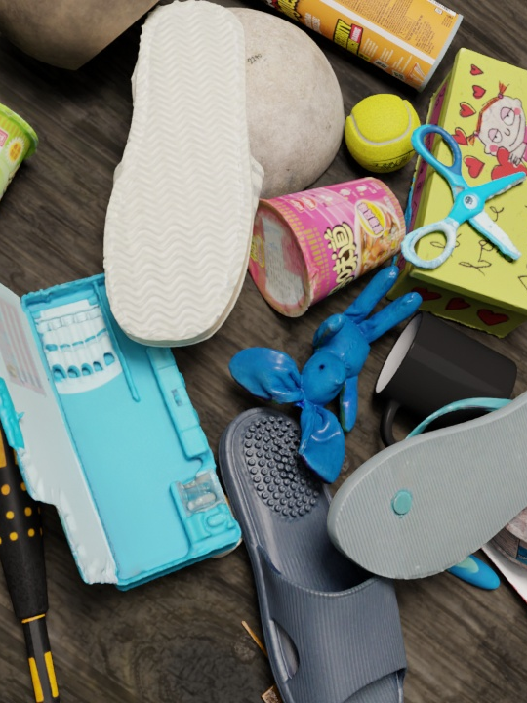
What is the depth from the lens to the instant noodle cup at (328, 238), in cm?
72.1
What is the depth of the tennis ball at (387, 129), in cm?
77.2
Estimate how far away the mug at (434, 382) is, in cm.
71.1
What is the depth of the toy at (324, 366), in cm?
68.7
